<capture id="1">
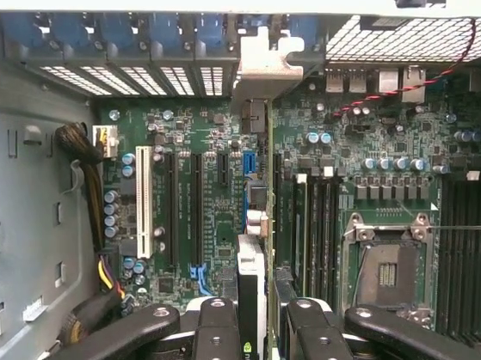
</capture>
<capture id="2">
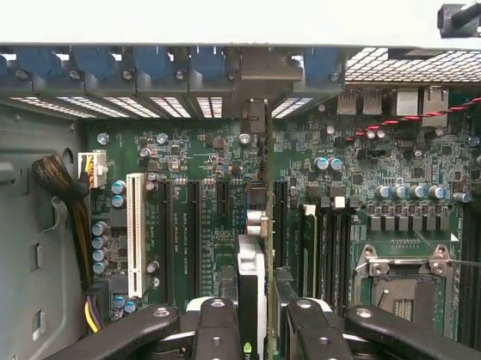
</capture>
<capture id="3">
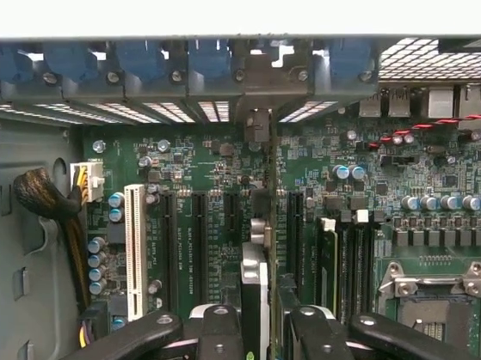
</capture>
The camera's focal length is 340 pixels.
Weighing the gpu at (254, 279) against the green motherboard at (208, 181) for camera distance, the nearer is the gpu.
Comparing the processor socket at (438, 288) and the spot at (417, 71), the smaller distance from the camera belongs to the spot at (417, 71).
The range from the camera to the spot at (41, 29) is seven centimetres.
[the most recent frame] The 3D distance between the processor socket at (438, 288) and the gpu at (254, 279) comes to fifteen centimetres.
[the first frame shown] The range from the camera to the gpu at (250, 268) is fourteen centimetres.
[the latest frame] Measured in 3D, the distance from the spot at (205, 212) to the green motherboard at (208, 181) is two centimetres.
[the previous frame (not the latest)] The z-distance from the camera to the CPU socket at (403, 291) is twenty-five centimetres.
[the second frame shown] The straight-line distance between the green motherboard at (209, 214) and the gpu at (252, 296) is eleven centimetres.
